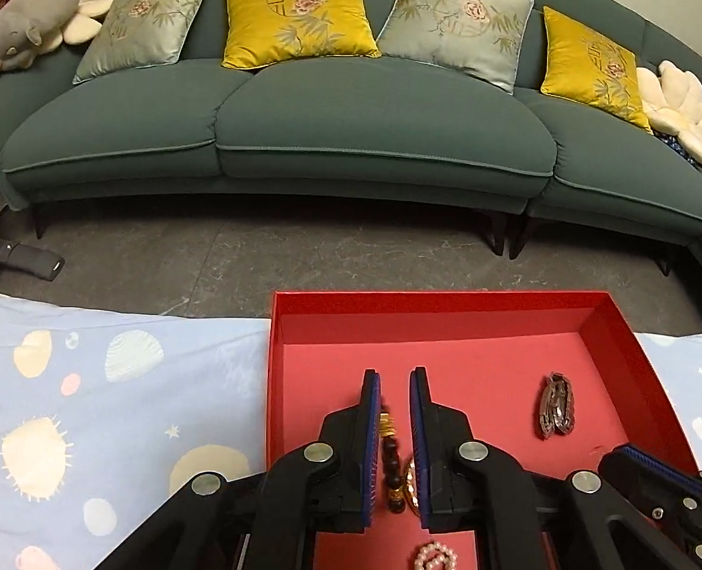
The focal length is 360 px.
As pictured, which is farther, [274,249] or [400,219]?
[400,219]

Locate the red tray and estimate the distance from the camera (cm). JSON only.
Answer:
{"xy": [441, 303], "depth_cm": 21.8}

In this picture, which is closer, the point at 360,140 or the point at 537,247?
the point at 360,140

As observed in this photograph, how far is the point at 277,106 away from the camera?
634 millimetres

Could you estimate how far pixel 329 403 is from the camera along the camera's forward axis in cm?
20.7

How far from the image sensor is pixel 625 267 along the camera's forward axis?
948 mm

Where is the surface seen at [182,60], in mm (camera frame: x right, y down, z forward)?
(-515, -649, 840)

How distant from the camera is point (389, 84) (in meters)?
0.71

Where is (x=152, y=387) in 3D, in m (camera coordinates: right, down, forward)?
(-0.128, 0.064, 0.202)

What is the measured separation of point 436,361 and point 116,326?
232mm

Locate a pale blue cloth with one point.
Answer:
[70,415]

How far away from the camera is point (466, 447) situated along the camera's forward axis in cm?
7.6

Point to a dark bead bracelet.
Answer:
(391, 462)

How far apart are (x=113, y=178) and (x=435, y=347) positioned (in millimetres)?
783

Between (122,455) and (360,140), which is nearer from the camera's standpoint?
(122,455)

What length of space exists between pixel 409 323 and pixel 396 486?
101mm

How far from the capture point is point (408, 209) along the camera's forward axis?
1049 mm

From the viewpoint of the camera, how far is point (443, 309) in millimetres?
222

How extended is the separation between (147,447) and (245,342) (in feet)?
0.32

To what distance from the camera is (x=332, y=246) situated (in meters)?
0.91
